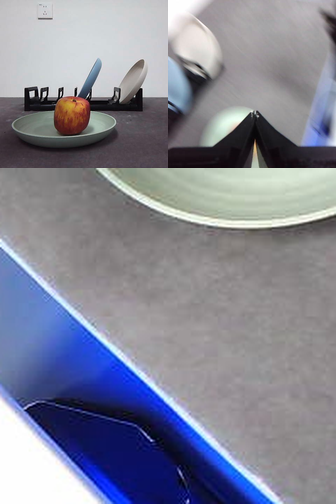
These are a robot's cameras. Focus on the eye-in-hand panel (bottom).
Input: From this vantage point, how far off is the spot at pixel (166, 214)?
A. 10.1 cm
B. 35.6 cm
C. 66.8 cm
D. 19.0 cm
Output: B
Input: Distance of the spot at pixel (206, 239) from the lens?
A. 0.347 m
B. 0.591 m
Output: A
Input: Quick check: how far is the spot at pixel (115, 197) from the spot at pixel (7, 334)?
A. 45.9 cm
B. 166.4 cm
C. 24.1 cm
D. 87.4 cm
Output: D
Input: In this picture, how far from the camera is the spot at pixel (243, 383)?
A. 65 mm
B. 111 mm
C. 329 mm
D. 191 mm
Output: C
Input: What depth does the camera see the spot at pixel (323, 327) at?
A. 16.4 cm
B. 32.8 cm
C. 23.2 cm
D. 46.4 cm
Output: B
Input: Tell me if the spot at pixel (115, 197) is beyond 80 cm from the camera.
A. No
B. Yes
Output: A
